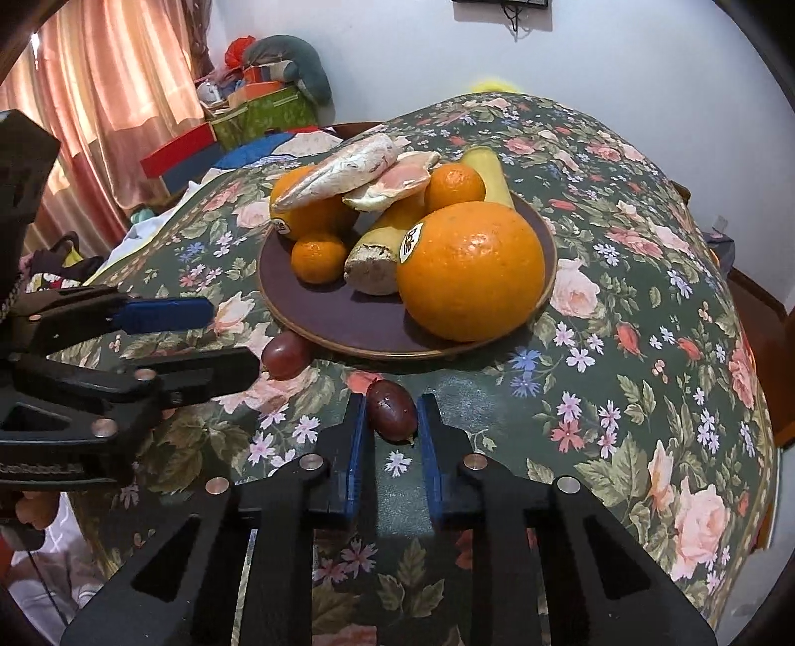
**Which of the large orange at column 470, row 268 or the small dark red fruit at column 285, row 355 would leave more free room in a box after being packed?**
the small dark red fruit

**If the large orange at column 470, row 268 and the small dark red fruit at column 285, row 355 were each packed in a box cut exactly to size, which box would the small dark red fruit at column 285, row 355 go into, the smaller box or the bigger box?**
the smaller box

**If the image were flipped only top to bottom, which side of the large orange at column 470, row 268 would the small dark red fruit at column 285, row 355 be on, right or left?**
left

